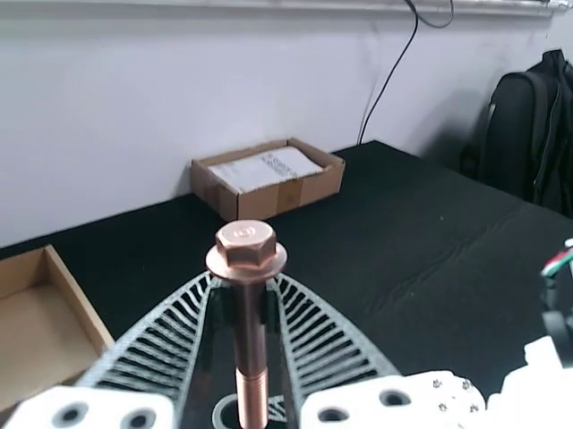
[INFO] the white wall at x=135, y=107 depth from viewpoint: 45.4cm
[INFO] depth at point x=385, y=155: 65.0cm
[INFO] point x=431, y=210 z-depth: 52.5cm
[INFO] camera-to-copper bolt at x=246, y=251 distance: 11.4cm
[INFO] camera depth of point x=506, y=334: 36.4cm
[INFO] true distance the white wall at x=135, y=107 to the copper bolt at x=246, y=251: 39.7cm
